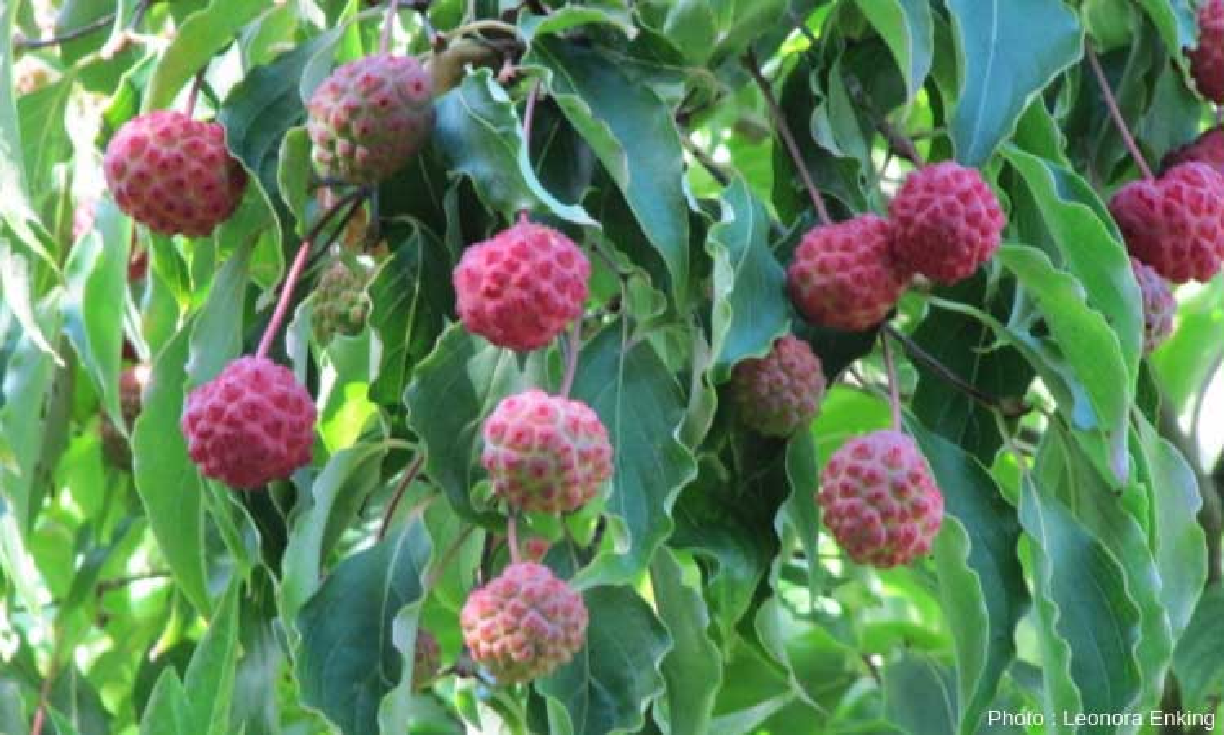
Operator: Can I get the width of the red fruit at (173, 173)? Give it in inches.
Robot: about 0.9 inches
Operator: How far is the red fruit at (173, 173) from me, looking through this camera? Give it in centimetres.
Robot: about 53.9 centimetres
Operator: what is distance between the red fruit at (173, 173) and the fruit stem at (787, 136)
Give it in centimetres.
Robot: about 11.0 centimetres
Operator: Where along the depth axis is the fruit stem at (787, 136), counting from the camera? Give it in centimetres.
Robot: about 57.8 centimetres
